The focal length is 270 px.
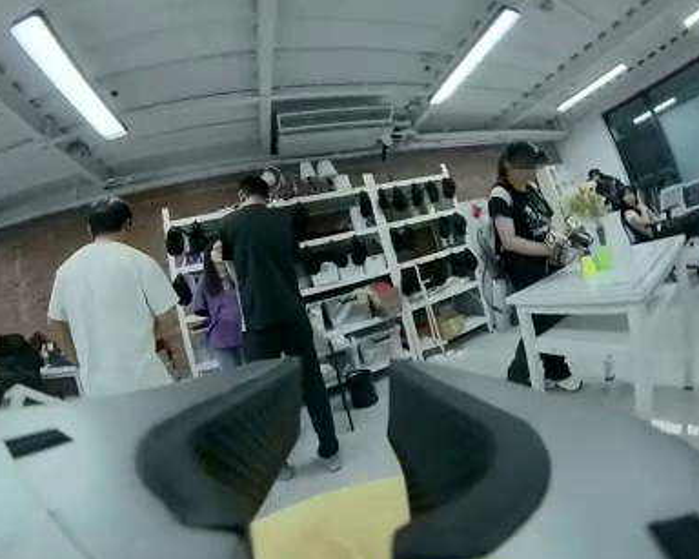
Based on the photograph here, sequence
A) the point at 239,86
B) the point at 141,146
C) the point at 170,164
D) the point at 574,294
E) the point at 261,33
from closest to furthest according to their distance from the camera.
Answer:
the point at 574,294 → the point at 261,33 → the point at 239,86 → the point at 141,146 → the point at 170,164

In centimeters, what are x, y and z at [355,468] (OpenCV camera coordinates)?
(4.0, 111.7, 152.1)

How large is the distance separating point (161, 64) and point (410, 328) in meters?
3.224

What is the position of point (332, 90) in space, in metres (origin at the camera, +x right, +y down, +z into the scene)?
(-0.165, -1.829, 2.277)

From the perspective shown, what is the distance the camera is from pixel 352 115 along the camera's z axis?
2621 millimetres

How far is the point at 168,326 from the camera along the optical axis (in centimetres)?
269.8

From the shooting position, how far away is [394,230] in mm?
2782

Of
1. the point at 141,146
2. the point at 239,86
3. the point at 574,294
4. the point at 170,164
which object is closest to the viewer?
the point at 574,294

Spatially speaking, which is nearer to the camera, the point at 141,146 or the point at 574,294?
the point at 574,294

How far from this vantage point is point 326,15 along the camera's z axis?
1474 mm

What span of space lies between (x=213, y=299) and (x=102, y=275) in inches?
49.79

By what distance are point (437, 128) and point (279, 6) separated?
10.366 ft

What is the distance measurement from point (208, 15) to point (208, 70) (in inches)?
21.89

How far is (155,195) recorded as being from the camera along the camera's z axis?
277.4 cm

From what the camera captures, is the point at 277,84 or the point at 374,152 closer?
the point at 277,84

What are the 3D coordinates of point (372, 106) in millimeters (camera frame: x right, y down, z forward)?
(265, -1900, 2662)

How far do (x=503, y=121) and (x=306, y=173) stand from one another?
12.090 ft

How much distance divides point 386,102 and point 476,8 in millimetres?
1435

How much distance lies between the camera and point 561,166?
4.239 meters

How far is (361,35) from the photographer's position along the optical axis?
1.756m

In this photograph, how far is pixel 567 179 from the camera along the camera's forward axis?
4.248 meters

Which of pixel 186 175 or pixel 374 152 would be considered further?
pixel 374 152

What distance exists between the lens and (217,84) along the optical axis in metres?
1.912
